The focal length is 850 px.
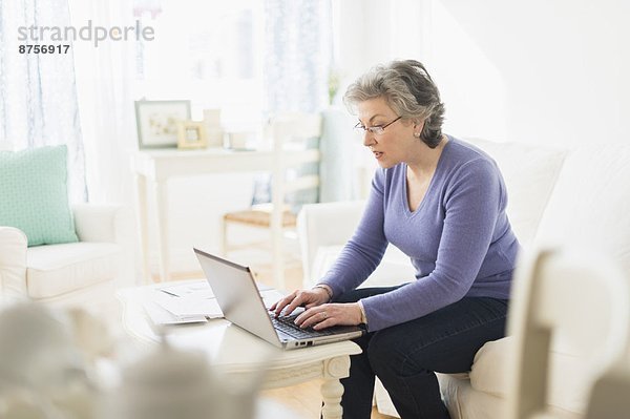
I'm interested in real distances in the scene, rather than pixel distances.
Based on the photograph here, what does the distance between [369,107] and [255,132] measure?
2.47m

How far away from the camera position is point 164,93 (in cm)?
463

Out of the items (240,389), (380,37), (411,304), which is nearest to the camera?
(240,389)

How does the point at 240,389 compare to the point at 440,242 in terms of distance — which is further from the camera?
the point at 440,242

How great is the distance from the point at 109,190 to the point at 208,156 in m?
0.78

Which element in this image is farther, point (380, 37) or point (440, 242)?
point (380, 37)

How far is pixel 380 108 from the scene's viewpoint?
2.08 metres

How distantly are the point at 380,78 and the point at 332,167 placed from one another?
1.98 m

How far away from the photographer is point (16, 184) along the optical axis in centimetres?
323

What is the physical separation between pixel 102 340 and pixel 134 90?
375cm

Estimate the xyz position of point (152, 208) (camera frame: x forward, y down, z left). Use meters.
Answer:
(4.63, -0.01, 0.88)

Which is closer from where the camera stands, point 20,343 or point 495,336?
point 20,343

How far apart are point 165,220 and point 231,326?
6.44 ft

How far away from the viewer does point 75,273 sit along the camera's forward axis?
10.1ft

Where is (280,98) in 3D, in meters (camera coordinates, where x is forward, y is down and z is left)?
(4.86, -0.63, 0.19)

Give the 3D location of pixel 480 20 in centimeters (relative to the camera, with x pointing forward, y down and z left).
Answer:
(392, -87, -76)

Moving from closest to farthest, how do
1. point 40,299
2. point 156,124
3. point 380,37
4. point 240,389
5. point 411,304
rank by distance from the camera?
point 240,389 < point 411,304 < point 40,299 < point 156,124 < point 380,37

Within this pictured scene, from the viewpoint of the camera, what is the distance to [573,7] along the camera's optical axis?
11.1 feet

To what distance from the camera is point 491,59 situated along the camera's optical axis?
3887 millimetres

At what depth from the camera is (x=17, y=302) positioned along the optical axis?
2.69 ft

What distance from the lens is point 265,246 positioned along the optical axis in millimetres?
4551

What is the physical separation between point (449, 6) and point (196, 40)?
143 centimetres

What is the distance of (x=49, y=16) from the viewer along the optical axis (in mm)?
4098
